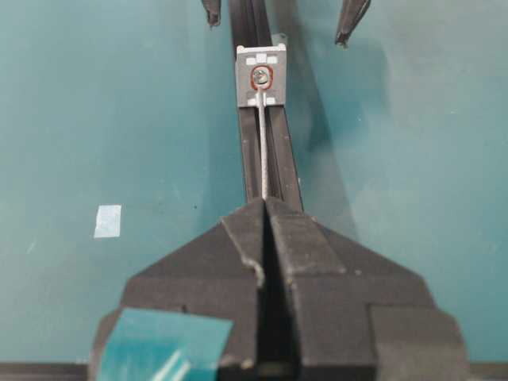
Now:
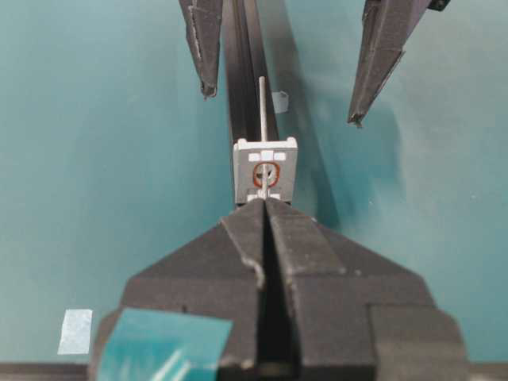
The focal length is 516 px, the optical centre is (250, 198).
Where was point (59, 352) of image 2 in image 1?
[94, 236]
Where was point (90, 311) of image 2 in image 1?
[119, 206]
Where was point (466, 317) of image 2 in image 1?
[439, 205]
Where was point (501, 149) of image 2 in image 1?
[479, 74]
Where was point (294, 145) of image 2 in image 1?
[283, 49]
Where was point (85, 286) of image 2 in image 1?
[113, 188]
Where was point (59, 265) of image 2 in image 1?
[91, 173]
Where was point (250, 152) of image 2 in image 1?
[247, 56]
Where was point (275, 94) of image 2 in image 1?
[274, 35]
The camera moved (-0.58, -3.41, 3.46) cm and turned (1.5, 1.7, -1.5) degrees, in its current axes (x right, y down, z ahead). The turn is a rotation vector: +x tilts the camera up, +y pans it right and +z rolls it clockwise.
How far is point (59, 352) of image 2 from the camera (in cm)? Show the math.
Match in image 1: (94, 236)
Lens distortion: small
Without the rotation = (94, 236) rotated by (-1.5, -1.7, 1.5) degrees = (76, 246)
Shift in y = 246 - 352 = -106 px
Pixels from centre = 246 - 198 = 48 px
Depth = (focal length × move down - pixels from centre × move ahead) / shift = (516 × (-3.41) - 48 × 3.46) / (-106) = (-1759.56 - 166.08) / (-106) = -1925.64 / (-106) = 18.2 cm
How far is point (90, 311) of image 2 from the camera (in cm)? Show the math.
Match in image 1: (119, 206)
Lens distortion: small
Without the rotation = (119, 206) rotated by (-1.5, -1.7, 1.5) degrees = (102, 216)
Shift in y = 216 - 311 = -95 px
Pixels from centre = 216 - 198 = 18 px
Depth = (focal length × move down - pixels from centre × move ahead) / shift = (516 × (-3.41) - 18 × 3.46) / (-95) = (-1759.56 - 62.28) / (-95) = -1821.84 / (-95) = 19.2 cm
